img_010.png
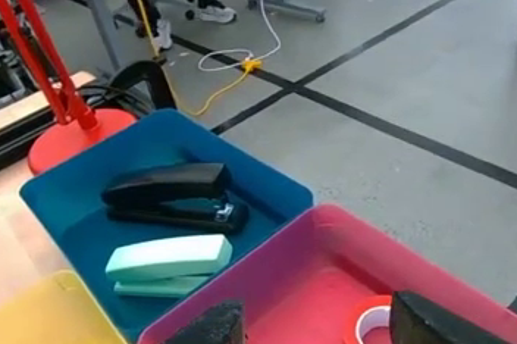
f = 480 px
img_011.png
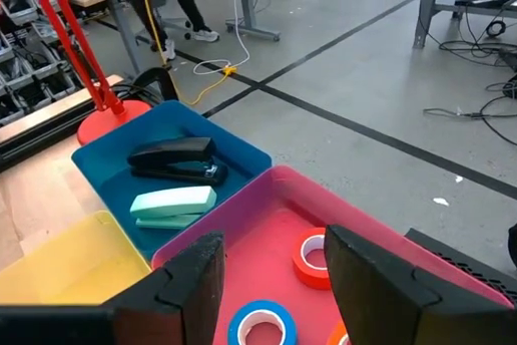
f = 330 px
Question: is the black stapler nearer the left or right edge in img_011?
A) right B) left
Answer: B)

